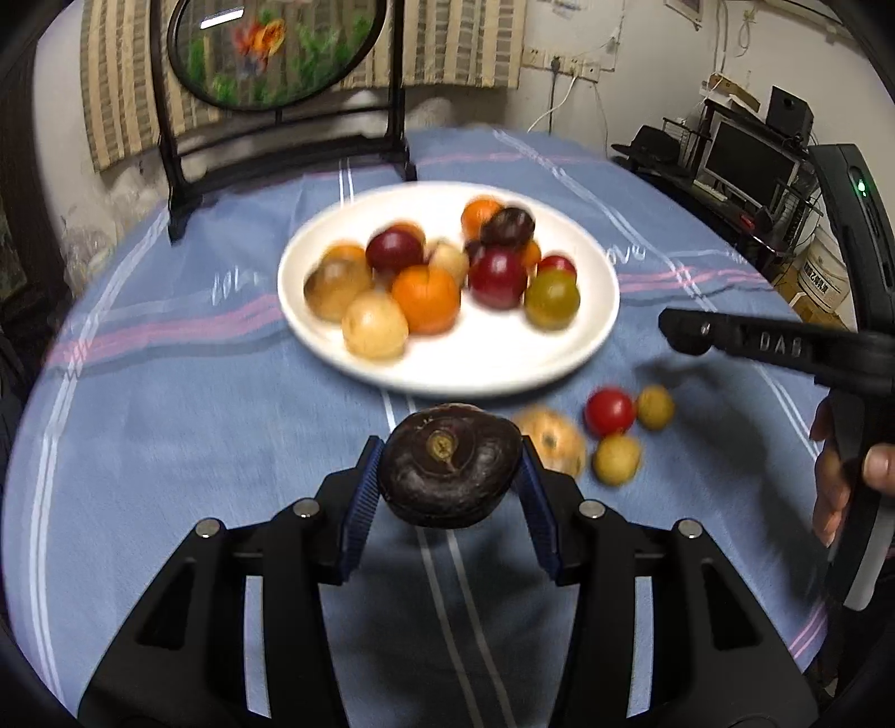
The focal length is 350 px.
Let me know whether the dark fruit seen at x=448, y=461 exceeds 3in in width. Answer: no
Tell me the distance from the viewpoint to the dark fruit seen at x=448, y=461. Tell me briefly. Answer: Depth: 4.0in.
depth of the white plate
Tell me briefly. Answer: 8.5in.
